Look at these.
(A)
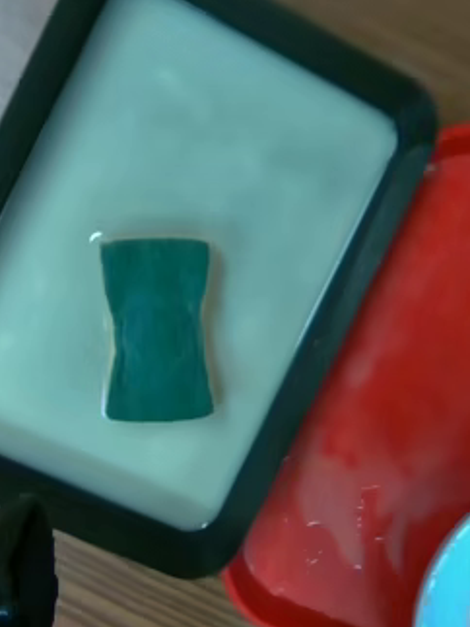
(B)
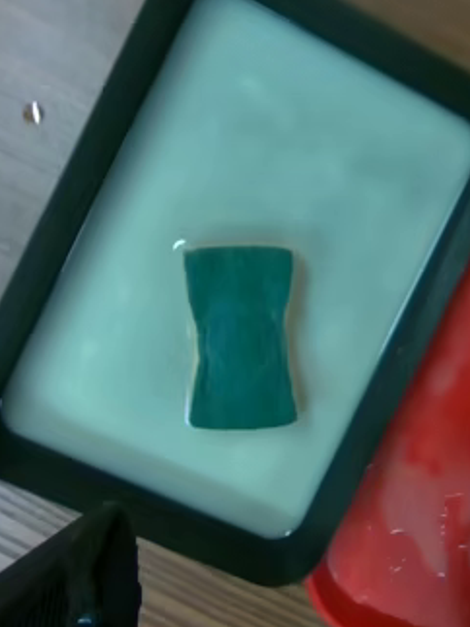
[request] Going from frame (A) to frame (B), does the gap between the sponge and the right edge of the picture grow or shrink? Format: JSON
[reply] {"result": "shrink"}
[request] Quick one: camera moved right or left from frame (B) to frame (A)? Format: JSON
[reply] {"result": "right"}
